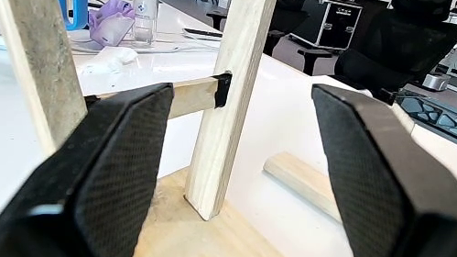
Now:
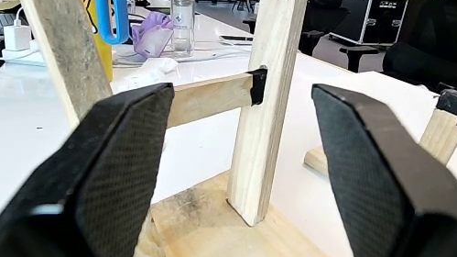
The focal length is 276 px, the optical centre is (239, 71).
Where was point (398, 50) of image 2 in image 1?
[349, 56]
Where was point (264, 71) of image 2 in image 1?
[228, 76]
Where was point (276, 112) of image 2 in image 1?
[237, 115]
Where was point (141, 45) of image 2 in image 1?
[98, 32]
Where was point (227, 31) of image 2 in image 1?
[190, 24]
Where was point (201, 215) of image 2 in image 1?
[158, 210]
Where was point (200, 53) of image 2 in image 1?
[161, 45]
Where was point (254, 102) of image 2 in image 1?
[217, 105]
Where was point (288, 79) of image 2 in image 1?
[250, 85]
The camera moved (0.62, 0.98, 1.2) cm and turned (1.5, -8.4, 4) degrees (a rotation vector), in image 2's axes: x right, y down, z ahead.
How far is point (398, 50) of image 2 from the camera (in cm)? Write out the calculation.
Match in image 1: (349, 56)
Lens distortion: small
With the camera's turn undone = (349, 56) rotated by (-1.5, 8.4, -4) degrees = (398, 53)
Parallax in y = 53 - 50 = 3 px, too small to triangulate
Depth by eye ~ 150.0 cm
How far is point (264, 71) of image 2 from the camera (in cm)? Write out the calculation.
Match in image 1: (228, 76)
Lens distortion: small
With the camera's turn undone = (228, 76) rotated by (-1.5, 8.4, -4) degrees = (269, 83)
Parallax in y = 83 - 71 = 12 px
Pixels from centre = 83 - 71 = 12 px
Depth = (focal length * move down - pixels from centre * move ahead) / parallax = (276 * 0.98 - 12 * 1.2) / 12 = (270.48 - 14.4) / 12 = 256.08 / 12 = 21.3 cm
